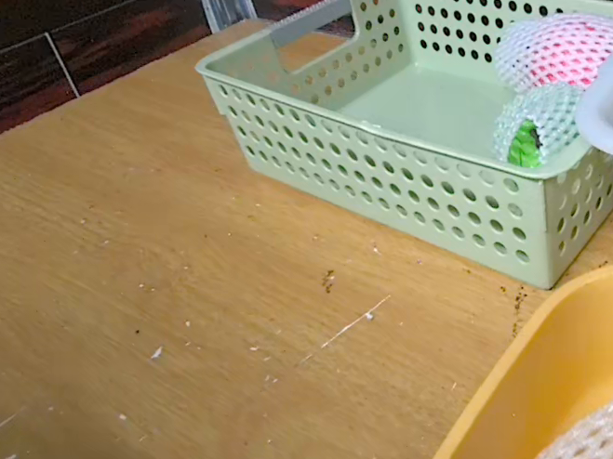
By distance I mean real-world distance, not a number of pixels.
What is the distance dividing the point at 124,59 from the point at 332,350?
0.575 m

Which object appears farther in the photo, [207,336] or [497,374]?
[207,336]

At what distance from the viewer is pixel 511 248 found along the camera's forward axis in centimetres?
33.7

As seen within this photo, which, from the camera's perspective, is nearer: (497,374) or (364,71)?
(497,374)

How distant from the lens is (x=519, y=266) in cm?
34.1

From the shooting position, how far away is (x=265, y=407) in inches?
13.58

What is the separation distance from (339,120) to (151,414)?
0.176 metres

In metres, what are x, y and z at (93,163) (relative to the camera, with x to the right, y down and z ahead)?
(-0.160, -0.053, 0.607)

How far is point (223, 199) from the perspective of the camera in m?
0.511

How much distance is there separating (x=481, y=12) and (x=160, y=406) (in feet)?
1.181

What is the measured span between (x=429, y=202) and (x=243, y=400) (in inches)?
5.46

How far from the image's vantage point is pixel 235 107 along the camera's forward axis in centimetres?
47.9

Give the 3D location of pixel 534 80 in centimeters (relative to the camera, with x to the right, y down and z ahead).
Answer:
(15.6, -9.8, 41.2)

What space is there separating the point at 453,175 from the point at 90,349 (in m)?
0.227

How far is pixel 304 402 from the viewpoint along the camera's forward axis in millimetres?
339

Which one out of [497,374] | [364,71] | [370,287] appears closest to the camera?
[497,374]

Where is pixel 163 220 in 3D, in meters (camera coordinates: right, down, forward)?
(-0.091, -0.007, 0.509)

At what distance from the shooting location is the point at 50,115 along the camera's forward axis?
0.699 meters

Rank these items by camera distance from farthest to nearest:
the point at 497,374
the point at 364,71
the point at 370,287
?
the point at 364,71
the point at 370,287
the point at 497,374

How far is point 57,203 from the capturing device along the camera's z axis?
0.566 metres

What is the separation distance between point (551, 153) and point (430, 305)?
4.23 inches

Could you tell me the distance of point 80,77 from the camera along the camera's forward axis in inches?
31.83
